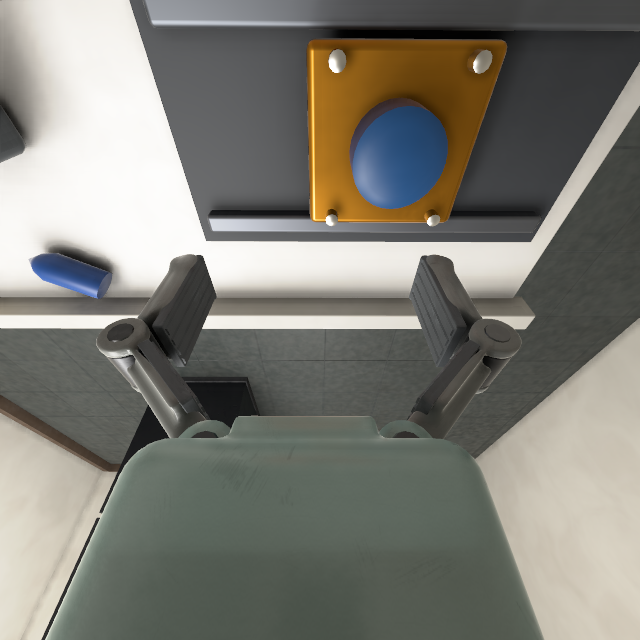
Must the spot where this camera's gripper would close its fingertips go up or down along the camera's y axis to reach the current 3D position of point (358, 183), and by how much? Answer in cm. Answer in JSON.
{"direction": "up", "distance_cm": 5.2}

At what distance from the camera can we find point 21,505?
2.459 meters

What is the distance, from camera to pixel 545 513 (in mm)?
2265

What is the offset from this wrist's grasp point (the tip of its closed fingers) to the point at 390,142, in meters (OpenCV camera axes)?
(0.037, -0.064, 0.001)

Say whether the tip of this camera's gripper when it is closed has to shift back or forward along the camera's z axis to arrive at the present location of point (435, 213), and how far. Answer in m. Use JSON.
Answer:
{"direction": "forward", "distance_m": 0.047}

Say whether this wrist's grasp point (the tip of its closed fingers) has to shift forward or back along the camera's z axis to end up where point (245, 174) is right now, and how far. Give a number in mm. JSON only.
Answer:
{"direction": "forward", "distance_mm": 62}

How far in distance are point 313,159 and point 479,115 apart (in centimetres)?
9.1

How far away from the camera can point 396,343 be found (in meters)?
1.767

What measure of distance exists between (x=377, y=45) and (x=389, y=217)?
0.085 m

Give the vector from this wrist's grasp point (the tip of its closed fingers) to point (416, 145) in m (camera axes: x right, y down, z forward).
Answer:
(0.050, -0.063, 0.002)

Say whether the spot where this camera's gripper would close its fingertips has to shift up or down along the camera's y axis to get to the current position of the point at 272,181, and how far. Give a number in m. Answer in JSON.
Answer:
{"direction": "up", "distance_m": 0.077}

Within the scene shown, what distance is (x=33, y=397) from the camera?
2249 mm

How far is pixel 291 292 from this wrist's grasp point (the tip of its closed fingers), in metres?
0.146

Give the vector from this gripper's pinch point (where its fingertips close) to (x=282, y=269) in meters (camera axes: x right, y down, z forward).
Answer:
(-0.031, -0.025, 0.124)

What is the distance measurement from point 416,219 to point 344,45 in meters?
0.100

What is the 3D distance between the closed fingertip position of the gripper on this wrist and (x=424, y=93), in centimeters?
10.9

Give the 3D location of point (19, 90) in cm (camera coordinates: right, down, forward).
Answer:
(-17.7, -13.5, 16.7)

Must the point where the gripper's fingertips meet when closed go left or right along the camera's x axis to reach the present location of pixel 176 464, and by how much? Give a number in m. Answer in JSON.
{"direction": "left", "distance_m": 0.023}

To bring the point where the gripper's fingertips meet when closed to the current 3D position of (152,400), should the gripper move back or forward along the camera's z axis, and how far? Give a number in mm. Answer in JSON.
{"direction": "back", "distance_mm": 51}

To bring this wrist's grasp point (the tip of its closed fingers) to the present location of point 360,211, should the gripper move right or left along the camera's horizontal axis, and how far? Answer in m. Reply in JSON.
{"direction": "right", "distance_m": 0.030}
